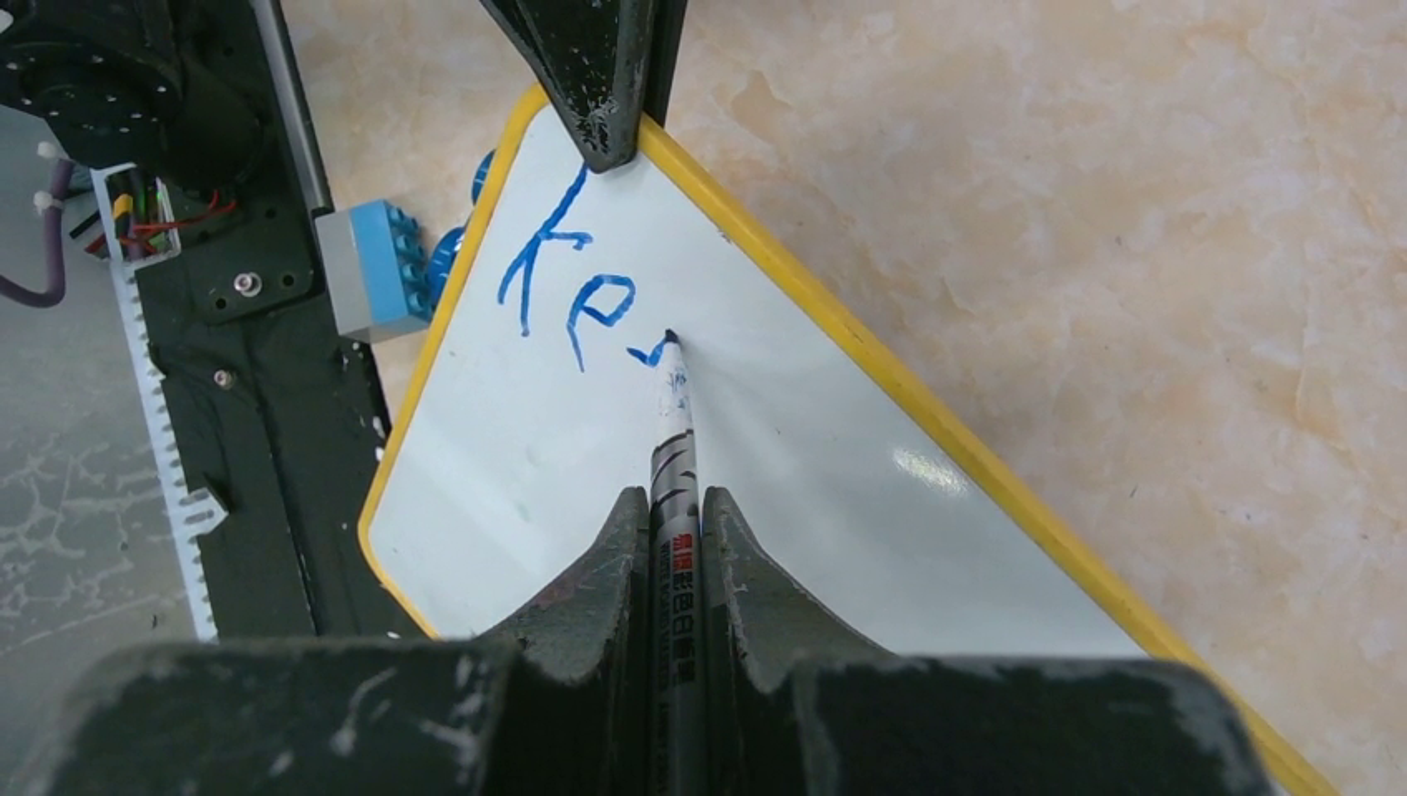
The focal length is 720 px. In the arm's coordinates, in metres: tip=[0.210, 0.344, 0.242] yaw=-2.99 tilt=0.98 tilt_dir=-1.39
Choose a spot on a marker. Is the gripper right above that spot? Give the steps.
Marker: at (671, 543)
Where the gripper would land: (712, 492)
Gap right in the image: about 0.000 m
Gap up in the image: about -0.005 m
Image right, in the arm's axes = (cos(yaw), sin(yaw)) = (cos(-2.99), sin(-2.99)) = (-0.989, -0.151)
Image up, in the arm's axes = (-sin(yaw), cos(yaw)) = (0.151, -0.989)
Move = gap right * image right + gap up * image up = 0.000 * (-0.989, -0.151) + (-0.005) * (0.151, -0.989) = (-0.001, 0.005) m
New position = tip + move = (0.210, 0.344) + (-0.001, 0.005) = (0.209, 0.349) m
Distance to move = sqrt((-0.001)^2 + 0.005^2) = 0.005 m
Lined up (within 0.02 m)? 0.005 < 0.02, so yes
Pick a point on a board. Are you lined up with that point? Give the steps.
Board: at (608, 257)
Where the gripper would land: (712, 492)
Gap right in the image: about -0.023 m
Gap up in the image: about 0.063 m
Image right, in the arm's axes = (cos(yaw), sin(yaw)) = (cos(-2.99), sin(-2.99)) = (-0.989, -0.151)
Image up, in the arm's axes = (-sin(yaw), cos(yaw)) = (0.151, -0.989)
Move = gap right * image right + gap up * image up = -0.023 * (-0.989, -0.151) + 0.063 * (0.151, -0.989) = (0.032, -0.059) m
New position = tip + move = (0.210, 0.344) + (0.032, -0.059) = (0.242, 0.285) m
Distance to move = sqrt(0.032^2 + (-0.059)^2) = 0.067 m
Lined up (within 0.02 m)? 0.067 >= 0.02, so no
